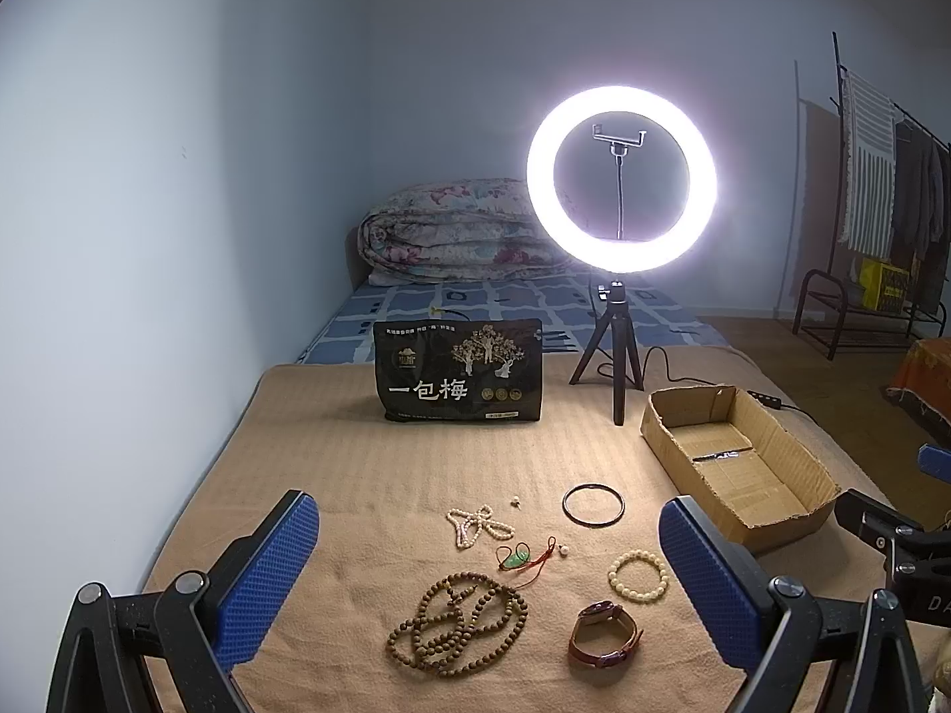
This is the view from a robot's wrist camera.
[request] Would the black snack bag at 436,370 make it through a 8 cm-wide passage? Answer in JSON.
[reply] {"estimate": false}
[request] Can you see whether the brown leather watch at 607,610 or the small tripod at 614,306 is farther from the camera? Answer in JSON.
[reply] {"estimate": "small tripod"}
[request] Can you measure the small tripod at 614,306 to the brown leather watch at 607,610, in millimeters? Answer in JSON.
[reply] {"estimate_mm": 411}
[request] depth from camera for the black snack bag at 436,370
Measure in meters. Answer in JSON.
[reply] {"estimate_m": 0.568}
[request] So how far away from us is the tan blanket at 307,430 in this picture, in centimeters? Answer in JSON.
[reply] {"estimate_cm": 56.7}
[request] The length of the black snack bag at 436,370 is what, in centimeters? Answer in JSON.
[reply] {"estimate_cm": 23.1}
